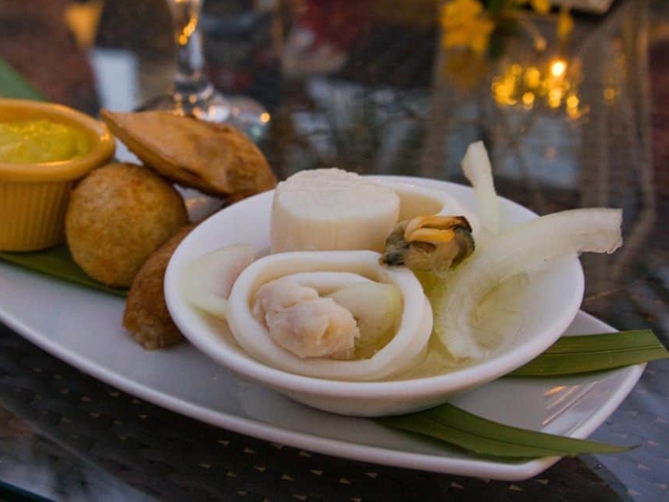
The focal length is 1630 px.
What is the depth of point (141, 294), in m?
0.55
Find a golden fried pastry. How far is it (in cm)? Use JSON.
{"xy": [193, 152], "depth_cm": 58.4}
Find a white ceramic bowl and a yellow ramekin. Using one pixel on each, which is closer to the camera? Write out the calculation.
White ceramic bowl: pixel (384, 394), depth: about 46.7 cm
Yellow ramekin: pixel (3, 185), depth: about 58.5 cm
Compare the depths: 46.7 < 58.5
Closer to the camera: white ceramic bowl
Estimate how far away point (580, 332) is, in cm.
52.3
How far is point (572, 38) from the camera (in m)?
0.84
